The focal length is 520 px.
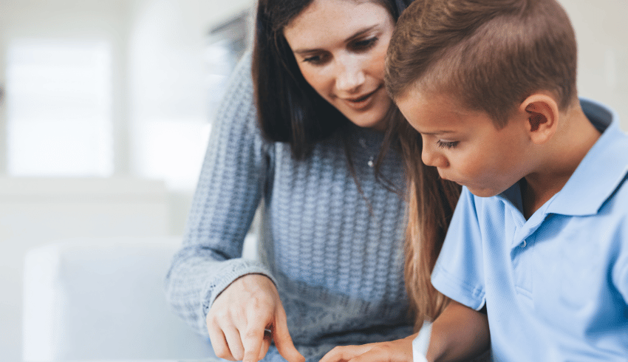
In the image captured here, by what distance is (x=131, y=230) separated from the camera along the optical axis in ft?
8.73

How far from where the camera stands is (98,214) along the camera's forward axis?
2.54 metres

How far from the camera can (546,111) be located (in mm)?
449

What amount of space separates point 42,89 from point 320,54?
5.73 m

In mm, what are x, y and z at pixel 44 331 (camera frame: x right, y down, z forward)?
(-493, 275, 959)

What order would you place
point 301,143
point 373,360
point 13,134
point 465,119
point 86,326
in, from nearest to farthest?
point 465,119 < point 373,360 < point 301,143 < point 86,326 < point 13,134

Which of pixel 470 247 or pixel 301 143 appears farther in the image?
pixel 301 143

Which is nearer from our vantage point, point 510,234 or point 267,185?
point 510,234

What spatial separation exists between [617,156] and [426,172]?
275mm

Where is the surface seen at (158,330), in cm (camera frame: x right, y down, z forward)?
(-31, 30, 104)

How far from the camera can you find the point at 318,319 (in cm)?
83

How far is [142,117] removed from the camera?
5.19m

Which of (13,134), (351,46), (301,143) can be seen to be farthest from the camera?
(13,134)

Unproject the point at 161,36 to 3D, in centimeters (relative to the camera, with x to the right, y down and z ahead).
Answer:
(-127, -120, 434)

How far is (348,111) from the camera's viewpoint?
73 cm

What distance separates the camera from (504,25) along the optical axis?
1.41ft

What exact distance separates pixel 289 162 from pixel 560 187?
447mm

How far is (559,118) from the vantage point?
466 millimetres

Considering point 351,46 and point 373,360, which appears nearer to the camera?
point 373,360

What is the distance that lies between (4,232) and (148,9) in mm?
3042

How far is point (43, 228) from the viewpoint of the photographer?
7.68 feet

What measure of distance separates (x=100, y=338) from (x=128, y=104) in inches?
208

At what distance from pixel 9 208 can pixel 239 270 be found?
6.62 feet
